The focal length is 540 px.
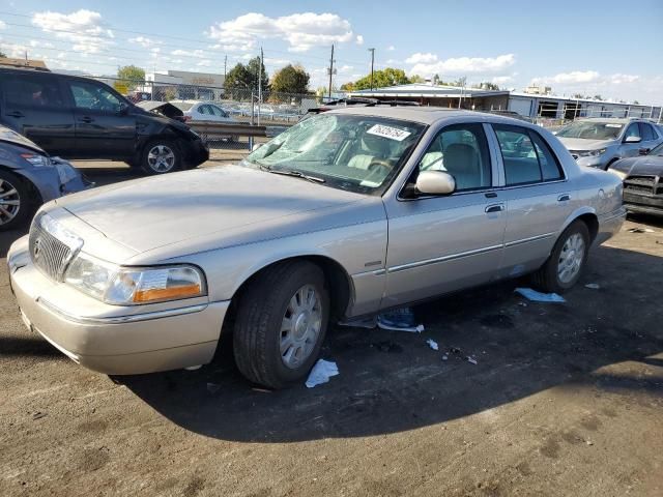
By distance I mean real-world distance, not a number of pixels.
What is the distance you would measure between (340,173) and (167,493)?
2.24 meters

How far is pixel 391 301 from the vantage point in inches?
144

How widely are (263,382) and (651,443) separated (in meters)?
2.16

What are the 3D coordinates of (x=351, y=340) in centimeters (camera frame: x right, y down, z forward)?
(15, 67, 394)

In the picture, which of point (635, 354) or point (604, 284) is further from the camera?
point (604, 284)

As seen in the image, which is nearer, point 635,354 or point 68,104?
point 635,354

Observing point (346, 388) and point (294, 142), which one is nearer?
point (346, 388)

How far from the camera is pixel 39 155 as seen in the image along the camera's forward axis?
5.90 metres

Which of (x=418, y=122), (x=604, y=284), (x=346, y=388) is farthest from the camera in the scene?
(x=604, y=284)

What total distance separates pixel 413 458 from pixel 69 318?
70.7 inches

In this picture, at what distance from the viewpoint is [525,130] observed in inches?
188

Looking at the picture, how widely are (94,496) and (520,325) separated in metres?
3.38

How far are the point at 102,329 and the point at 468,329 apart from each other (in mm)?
2803

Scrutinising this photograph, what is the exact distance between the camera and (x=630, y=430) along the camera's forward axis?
3084 millimetres

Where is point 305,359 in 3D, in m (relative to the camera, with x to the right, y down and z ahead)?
(-0.16, 0.68, 3.30)

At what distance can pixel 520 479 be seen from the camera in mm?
2604

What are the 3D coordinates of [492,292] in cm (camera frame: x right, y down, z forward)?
(155, 42, 522)

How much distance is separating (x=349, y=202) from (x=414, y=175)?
0.55 metres

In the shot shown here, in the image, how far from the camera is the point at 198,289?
2666 mm

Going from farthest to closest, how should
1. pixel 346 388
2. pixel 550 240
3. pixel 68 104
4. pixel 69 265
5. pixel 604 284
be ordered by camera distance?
1. pixel 68 104
2. pixel 604 284
3. pixel 550 240
4. pixel 346 388
5. pixel 69 265

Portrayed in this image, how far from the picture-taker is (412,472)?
260 centimetres

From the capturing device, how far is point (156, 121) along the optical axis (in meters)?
9.84

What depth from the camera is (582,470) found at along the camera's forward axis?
2703mm
